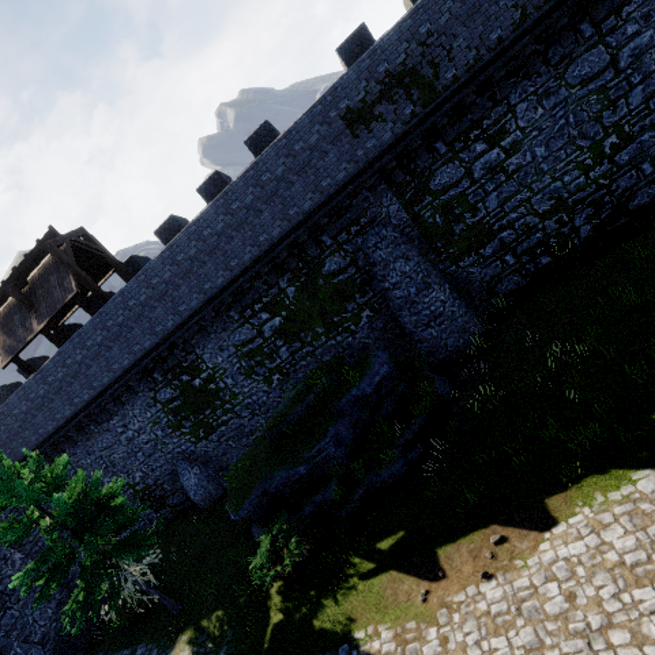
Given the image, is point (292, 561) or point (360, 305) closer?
point (292, 561)

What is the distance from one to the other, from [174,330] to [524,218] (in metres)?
14.4

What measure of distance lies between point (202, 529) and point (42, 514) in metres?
7.38

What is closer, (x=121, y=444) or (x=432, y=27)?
(x=432, y=27)

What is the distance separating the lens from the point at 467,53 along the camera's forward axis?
1458 cm

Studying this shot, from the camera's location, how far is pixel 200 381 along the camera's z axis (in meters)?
19.9

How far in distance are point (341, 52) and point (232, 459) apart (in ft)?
61.2

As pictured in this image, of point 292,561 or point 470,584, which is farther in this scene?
point 292,561

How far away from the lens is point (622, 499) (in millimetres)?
9320

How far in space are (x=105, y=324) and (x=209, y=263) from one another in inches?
217

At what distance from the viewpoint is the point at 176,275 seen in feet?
56.7

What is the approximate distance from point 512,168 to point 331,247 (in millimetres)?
6809

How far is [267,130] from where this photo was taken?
1923cm

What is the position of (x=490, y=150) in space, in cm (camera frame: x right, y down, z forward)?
(550, -597, 1613)

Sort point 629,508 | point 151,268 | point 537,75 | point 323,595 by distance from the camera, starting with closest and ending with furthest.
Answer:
1. point 629,508
2. point 323,595
3. point 537,75
4. point 151,268

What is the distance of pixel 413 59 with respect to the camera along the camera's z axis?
47.9ft

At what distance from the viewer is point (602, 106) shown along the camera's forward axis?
15675 millimetres

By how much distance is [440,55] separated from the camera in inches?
574

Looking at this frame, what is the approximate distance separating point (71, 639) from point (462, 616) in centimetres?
1911

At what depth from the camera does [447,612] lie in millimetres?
9560

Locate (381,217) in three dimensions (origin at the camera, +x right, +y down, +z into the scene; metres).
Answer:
(1.93, -4.02, 16.97)

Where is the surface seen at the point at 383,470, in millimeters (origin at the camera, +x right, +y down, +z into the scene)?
(1736, 4638, 13776)

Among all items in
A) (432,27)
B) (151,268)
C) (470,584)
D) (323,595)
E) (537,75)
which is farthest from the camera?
(151,268)
